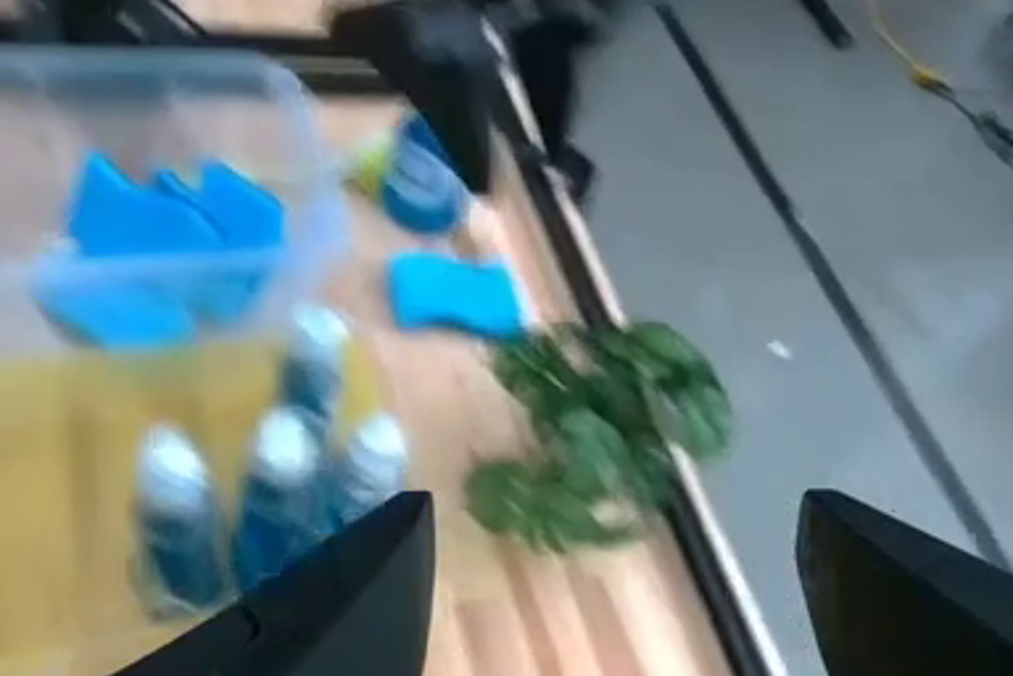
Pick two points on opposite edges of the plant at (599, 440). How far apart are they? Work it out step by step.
Real span ≈ 15.0 cm
Endpoints: (595, 330), (603, 546)
Span in the image = √((603 − 595)² + (546 − 330)²) = 216 px
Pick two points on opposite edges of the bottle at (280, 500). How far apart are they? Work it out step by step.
Real span ≈ 3.7 cm
Endpoints: (243, 495), (314, 506)
Span in the image = √((314 − 243)² + (506 − 495)²) = 72 px
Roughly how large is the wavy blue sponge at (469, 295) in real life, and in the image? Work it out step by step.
Real span ≈ 10.4 cm
Endpoints: (392, 288), (516, 300)
Span in the image = √((516 − 392)² + (300 − 288)²) = 125 px
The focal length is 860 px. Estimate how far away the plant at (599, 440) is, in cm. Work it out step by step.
Depth = focal length × real span / span in the image = 860 × 15.0 / 216 = 59.7 cm
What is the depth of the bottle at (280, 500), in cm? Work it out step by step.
Depth = focal length × real span / span in the image = 860 × 3.7 / 72 = 44.2 cm
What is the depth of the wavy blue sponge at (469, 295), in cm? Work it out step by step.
Depth = focal length × real span / span in the image = 860 × 10.4 / 125 = 71.6 cm
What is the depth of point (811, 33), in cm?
307.5
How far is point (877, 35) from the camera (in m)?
3.239
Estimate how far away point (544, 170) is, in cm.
84.3
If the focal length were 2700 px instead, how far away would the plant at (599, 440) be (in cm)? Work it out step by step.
Depth = focal length × real span / span in the image = 2700 × 15.0 / 216 = 187.5 cm
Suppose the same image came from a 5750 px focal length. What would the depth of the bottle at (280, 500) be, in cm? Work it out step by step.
Depth = focal length × real span / span in the image = 5750 × 3.7 / 72 = 295.5 cm
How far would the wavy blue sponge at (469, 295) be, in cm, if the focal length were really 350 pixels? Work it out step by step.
Depth = focal length × real span / span in the image = 350 × 10.4 / 125 = 29.1 cm
